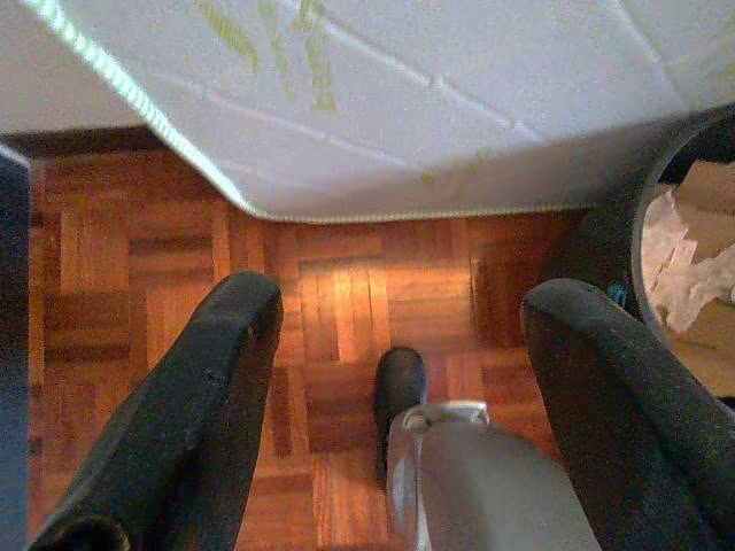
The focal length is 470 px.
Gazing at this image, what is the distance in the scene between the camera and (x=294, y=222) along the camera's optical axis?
665mm

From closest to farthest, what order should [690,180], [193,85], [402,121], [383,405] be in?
1. [193,85]
2. [402,121]
3. [690,180]
4. [383,405]

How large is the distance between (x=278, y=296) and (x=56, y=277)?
2.389 feet

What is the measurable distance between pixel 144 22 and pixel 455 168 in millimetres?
305

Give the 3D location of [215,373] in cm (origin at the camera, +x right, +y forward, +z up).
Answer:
(-2.2, 6.5, -1.4)

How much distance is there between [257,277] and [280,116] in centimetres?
28.3

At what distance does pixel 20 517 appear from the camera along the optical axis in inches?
25.22

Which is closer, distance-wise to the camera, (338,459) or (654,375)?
(654,375)

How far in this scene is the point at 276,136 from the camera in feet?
1.248

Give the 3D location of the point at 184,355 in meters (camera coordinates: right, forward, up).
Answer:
(-0.027, 0.068, -0.012)

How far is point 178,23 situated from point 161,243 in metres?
0.485

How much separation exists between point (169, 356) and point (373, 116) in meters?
0.316

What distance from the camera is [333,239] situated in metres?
0.665

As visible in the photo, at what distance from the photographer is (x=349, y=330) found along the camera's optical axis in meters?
0.661

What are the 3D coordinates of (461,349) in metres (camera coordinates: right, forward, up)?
(0.126, 0.656, -0.105)

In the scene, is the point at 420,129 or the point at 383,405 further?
the point at 383,405

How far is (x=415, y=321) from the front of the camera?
660 mm

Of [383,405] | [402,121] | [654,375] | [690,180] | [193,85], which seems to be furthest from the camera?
[383,405]

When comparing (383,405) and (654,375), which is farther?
(383,405)

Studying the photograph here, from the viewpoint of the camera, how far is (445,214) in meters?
0.641

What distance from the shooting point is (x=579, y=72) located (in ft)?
1.005

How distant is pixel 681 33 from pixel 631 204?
0.170 m

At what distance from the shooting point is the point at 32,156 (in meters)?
0.667
